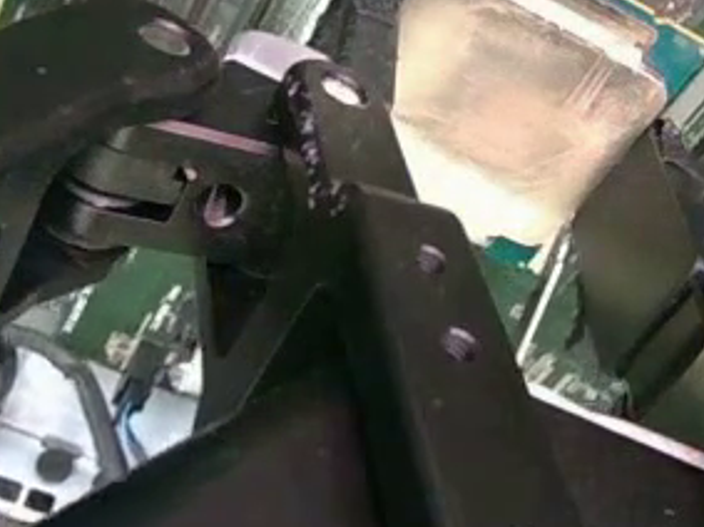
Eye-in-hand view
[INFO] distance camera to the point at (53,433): 29.9 cm
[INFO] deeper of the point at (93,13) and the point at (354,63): The point at (354,63)
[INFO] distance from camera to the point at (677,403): 11.2 cm
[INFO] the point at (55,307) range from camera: 24.6 cm
